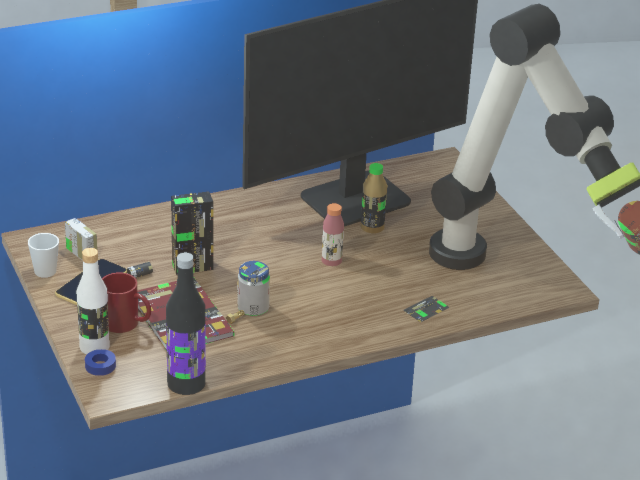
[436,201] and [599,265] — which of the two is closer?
[436,201]

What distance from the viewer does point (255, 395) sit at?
14.467 ft

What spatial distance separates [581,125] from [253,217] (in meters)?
0.840

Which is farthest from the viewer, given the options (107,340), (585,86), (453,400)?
(585,86)

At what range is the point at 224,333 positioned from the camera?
3.364m

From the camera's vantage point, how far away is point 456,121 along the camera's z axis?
3.884 meters

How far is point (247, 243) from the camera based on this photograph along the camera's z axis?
12.030 feet

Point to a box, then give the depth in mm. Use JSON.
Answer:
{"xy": [193, 229], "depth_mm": 3502}

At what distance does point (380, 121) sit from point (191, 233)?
1.778ft

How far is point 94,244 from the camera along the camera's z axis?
3562 millimetres

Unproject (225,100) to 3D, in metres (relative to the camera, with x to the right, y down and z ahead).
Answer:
(-0.222, -0.328, 3.869)

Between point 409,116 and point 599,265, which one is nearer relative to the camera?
point 409,116

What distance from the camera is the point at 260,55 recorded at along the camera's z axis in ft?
11.353

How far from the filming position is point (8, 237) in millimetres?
3651

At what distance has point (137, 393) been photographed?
10.549 ft

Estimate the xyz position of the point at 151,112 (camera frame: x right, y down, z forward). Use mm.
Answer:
(-390, -295, 3805)

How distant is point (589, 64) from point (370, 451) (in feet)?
8.236

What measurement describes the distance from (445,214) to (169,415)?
3.740 feet
